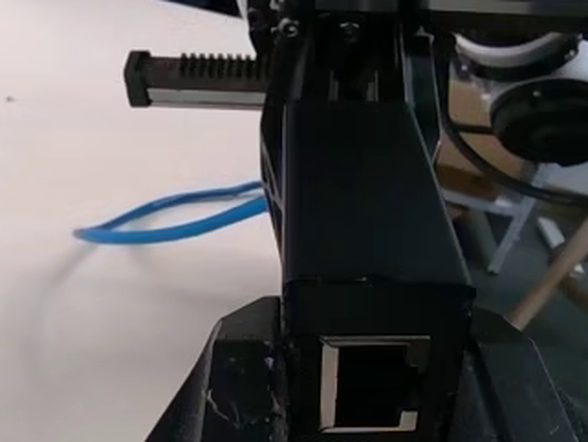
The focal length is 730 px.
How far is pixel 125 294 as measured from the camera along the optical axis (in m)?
0.334

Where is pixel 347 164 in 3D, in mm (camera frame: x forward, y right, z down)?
(101, 7, -8)

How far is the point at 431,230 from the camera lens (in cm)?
8.6

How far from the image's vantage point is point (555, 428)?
0.223 feet

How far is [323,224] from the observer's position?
8.6cm

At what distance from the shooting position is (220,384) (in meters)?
0.073

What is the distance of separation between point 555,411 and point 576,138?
28.9 centimetres

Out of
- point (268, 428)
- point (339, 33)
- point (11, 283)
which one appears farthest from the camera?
point (11, 283)

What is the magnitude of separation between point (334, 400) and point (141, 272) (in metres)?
0.280

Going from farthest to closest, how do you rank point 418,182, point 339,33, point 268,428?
point 339,33 > point 418,182 > point 268,428

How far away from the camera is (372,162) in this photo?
0.102m

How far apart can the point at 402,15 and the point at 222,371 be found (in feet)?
0.341

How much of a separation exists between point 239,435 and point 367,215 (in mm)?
33

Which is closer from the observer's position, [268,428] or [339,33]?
[268,428]

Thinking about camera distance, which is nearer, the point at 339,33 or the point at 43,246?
the point at 339,33

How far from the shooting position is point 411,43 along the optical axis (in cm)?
15.4

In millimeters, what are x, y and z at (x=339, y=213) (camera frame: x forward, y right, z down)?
(89, 6, -1)

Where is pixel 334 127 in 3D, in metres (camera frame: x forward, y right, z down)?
(0.112, 0.006, -0.014)

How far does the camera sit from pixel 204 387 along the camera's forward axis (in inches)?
2.88

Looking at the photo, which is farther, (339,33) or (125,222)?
(125,222)

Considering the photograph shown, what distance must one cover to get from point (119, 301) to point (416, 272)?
26.9cm

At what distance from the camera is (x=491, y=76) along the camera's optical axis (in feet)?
1.073

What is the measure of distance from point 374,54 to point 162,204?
0.262 meters
